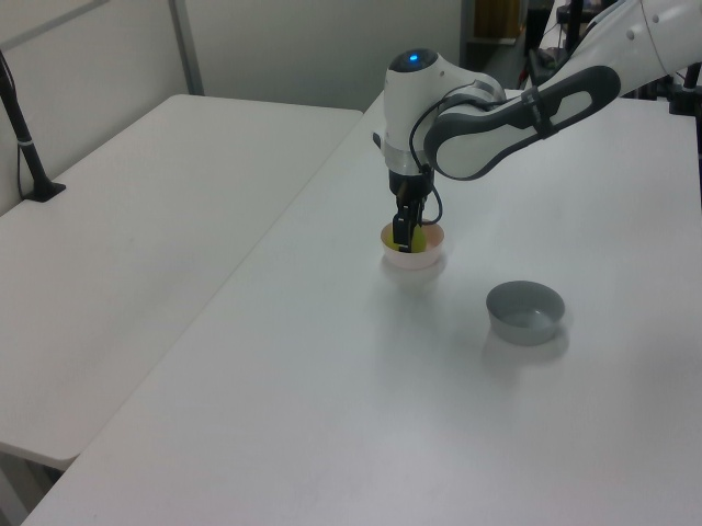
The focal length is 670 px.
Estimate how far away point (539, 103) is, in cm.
83.8
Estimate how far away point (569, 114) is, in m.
0.84
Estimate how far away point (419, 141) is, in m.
1.00
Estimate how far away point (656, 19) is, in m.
0.79
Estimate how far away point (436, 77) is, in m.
0.94
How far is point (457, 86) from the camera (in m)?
0.94
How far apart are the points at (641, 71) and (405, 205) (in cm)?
40.9
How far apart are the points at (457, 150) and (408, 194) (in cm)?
20.2
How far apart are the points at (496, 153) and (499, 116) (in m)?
0.05
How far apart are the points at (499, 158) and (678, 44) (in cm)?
24.6
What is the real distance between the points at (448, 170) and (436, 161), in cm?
2.0
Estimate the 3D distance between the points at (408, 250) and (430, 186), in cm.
13.1
